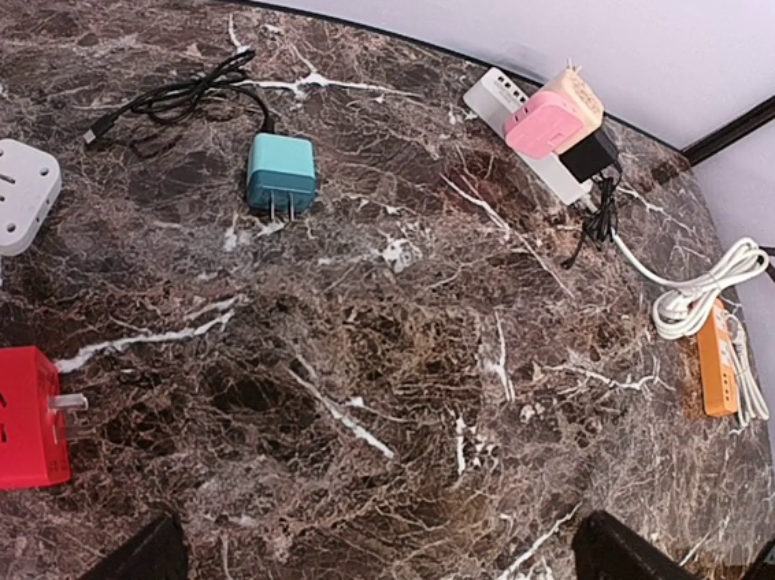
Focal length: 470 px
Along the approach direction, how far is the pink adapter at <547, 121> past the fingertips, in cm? 34.0 centimeters
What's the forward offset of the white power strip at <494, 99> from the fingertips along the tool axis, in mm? 399 millimeters
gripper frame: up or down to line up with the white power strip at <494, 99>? up
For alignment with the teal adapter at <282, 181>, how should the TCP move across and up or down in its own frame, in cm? 6.1 centimeters to the left / 4.0 centimeters up
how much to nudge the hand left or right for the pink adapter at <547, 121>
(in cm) 14.4 centimeters to the right
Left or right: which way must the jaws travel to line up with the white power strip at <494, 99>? right
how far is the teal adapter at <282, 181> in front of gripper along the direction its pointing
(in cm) 22.5 centimeters
